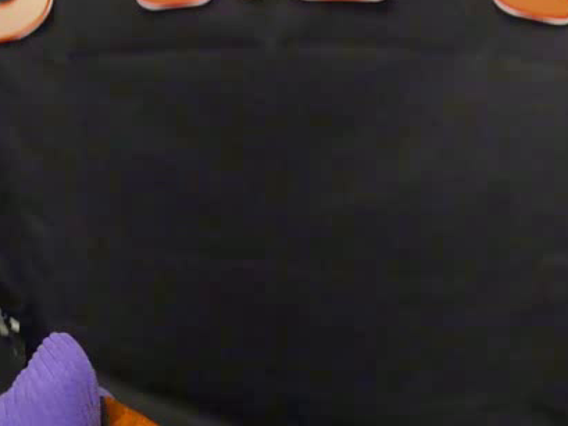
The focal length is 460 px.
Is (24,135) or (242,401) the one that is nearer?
(24,135)

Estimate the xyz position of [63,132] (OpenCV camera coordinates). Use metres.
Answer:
(-0.382, -0.167, 0.707)

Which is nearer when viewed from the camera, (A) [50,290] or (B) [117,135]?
(B) [117,135]

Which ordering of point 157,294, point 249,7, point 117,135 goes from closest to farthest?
point 249,7 → point 117,135 → point 157,294

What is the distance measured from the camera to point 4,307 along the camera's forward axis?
88.3cm

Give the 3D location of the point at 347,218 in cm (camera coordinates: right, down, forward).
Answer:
(10.4, 0.9, 70.7)

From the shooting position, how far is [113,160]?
718mm

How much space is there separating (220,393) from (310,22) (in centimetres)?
80.6

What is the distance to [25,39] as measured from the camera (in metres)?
0.643

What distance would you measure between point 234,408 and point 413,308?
0.461m

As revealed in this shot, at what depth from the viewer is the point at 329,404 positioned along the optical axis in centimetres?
85.2

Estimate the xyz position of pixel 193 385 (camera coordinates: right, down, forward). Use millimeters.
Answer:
(-166, 420, 893)

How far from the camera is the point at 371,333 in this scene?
2.547 ft

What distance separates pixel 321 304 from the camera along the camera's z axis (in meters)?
0.769

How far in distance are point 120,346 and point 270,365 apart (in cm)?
33.4

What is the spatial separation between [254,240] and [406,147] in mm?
300

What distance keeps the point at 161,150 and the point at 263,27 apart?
280 mm

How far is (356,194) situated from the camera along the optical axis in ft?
2.268

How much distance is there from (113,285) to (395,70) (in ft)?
2.210

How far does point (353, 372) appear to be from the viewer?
0.813 meters

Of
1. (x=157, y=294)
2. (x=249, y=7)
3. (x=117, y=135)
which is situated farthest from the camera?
(x=157, y=294)

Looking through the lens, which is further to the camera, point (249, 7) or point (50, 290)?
point (50, 290)

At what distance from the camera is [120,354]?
89.4 cm
